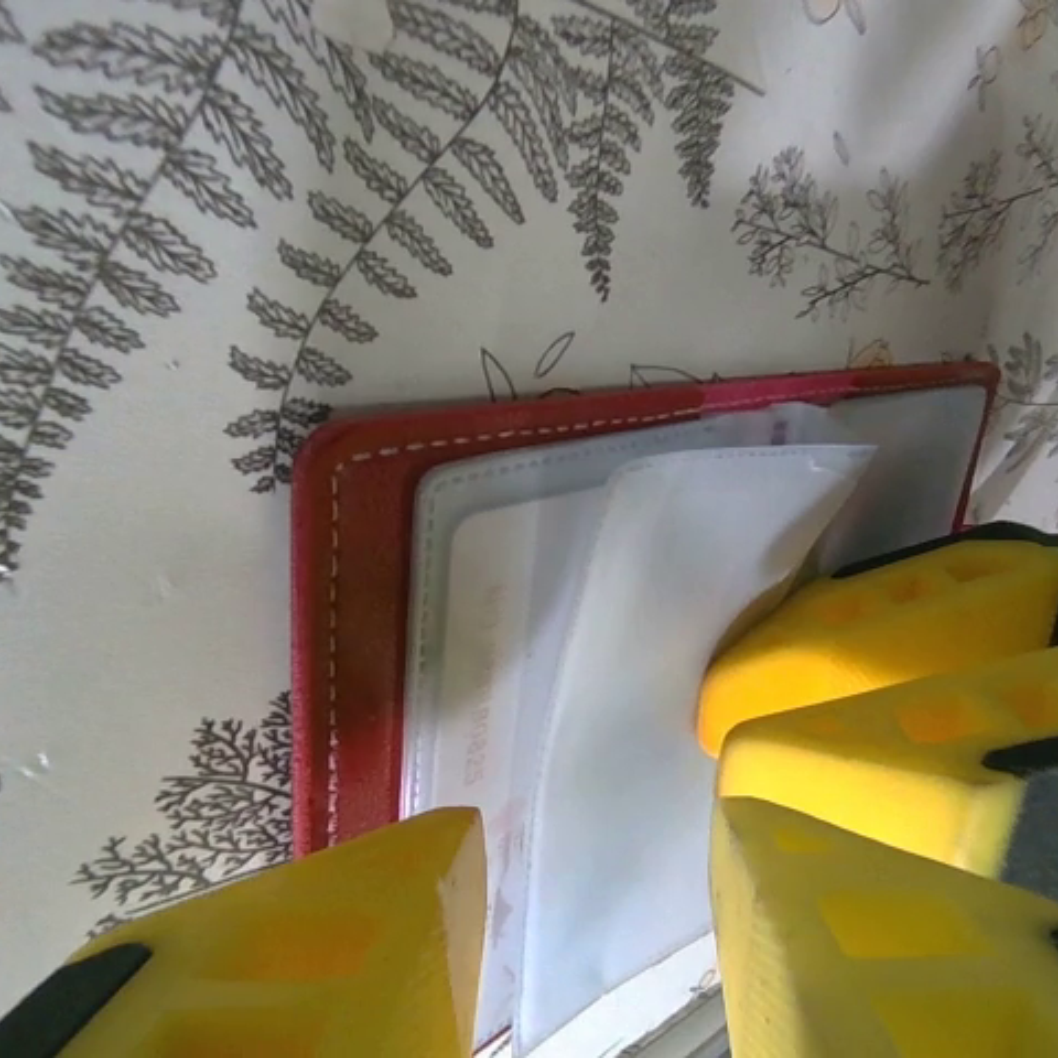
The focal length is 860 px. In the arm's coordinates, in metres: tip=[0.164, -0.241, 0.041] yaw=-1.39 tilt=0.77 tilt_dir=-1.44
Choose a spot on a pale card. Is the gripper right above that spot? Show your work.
Pale card: at (642, 664)
Going straight down, the gripper lands at: (461, 736)
Offset right in the picture ≈ 0.031 m
Offset up in the picture ≈ -0.004 m
Picture right, in the arm's axes = (cos(yaw), sin(yaw)) = (cos(-1.39), sin(-1.39)) = (0.180, -0.984)
Picture up, in the arm's axes = (-sin(yaw), cos(yaw)) = (0.984, 0.180)
Move = offset right × picture right + offset up × picture up = 0.031 × (0.180, -0.984) + (-0.004) × (0.984, 0.180) = (0.002, -0.031) m
Target = tip + move = (0.164, -0.241) + (0.002, -0.031) = (0.166, -0.272) m
Length of the move = √(0.002² + (-0.031)²) = 0.031 m
Lined up (within 0.02 m)? 0.031 ≥ 0.02, so no
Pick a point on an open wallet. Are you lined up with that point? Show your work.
Open wallet: at (344, 640)
Going straight down, the gripper lands at: (461, 736)
Offset right in the picture ≈ -0.012 m
Offset up in the picture ≈ 0.022 m
Picture right, in the arm's axes = (cos(yaw), sin(yaw)) = (cos(-1.39), sin(-1.39)) = (0.180, -0.984)
Picture up, in the arm's axes = (-sin(yaw), cos(yaw)) = (0.984, 0.180)
Move = offset right × picture right + offset up × picture up = -0.012 × (0.180, -0.984) + 0.022 × (0.984, 0.180) = (0.019, 0.016) m
Target = tip + move = (0.164, -0.241) + (0.019, 0.016) = (0.183, -0.225) m
Length of the move = √(0.019² + 0.016²) = 0.025 m
Lined up (within 0.02 m)? 0.025 ≥ 0.02, so no
